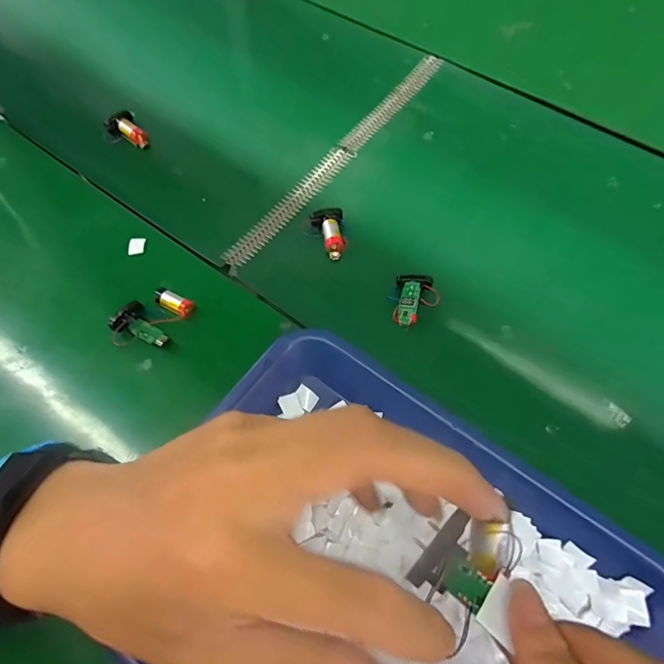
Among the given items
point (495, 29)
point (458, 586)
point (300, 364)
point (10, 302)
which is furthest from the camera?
point (495, 29)

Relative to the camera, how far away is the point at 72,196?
482mm

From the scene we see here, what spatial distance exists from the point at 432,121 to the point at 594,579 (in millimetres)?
474

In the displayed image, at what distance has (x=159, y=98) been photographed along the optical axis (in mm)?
812

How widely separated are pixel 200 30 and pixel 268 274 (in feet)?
1.872

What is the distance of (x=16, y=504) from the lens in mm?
170

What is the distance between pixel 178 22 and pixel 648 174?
737 millimetres

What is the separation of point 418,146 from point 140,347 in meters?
0.367

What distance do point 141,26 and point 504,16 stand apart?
22.78 inches

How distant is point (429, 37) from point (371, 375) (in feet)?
1.618

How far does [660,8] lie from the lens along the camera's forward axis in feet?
1.877

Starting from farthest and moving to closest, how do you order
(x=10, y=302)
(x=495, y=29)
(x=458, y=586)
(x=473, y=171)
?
(x=495, y=29), (x=473, y=171), (x=10, y=302), (x=458, y=586)

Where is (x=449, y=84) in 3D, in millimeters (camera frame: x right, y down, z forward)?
(143, -300, 544)

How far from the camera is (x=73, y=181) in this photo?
19.16 inches

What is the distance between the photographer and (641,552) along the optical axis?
0.299 meters

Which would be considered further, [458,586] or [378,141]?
[378,141]

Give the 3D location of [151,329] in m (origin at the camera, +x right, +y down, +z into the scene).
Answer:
(-0.160, -0.002, 0.398)

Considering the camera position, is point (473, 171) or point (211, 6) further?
point (211, 6)

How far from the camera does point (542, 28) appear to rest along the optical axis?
57.4 centimetres

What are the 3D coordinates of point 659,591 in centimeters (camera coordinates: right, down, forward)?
(21.1, 16.7, 28.9)

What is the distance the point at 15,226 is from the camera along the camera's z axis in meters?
0.475

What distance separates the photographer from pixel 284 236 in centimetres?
45.7

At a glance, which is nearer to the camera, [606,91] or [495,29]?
[606,91]
